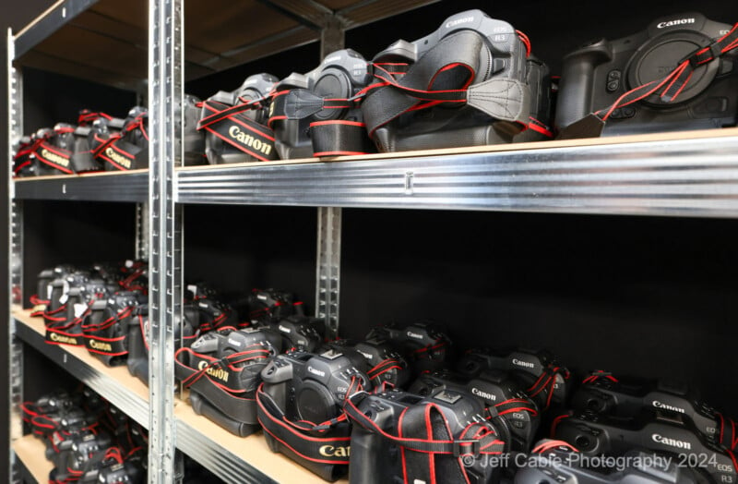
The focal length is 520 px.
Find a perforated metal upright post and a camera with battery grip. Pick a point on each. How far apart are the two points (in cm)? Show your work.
Perforated metal upright post: at (329, 217), depth: about 95.5 cm
Camera with battery grip: at (459, 88), depth: about 43.7 cm
Offset across the image: about 16.9 cm
Depth offset = 95.5 - 43.7 = 51.8 cm
Distance = sqrt(offset across the image^2 + depth offset^2) = sqrt(16.9^2 + 51.8^2) = 54.5 cm
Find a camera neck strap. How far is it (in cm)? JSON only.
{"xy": [446, 86], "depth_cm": 44.0}
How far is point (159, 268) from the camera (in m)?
0.731
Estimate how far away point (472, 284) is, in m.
0.794
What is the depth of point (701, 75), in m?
0.426
